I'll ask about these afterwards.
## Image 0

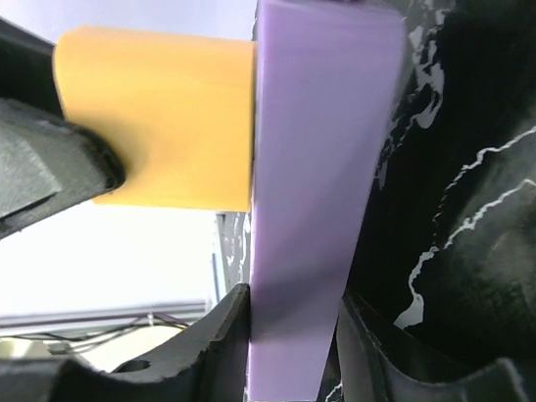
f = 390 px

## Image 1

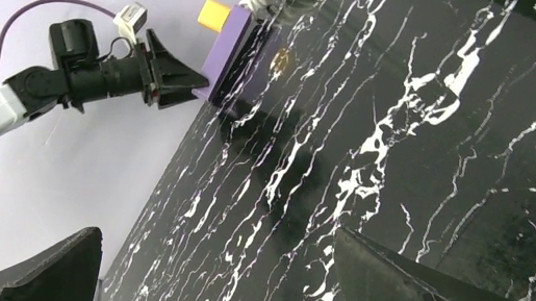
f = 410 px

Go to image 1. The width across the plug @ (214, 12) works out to 4.3 centimetres.
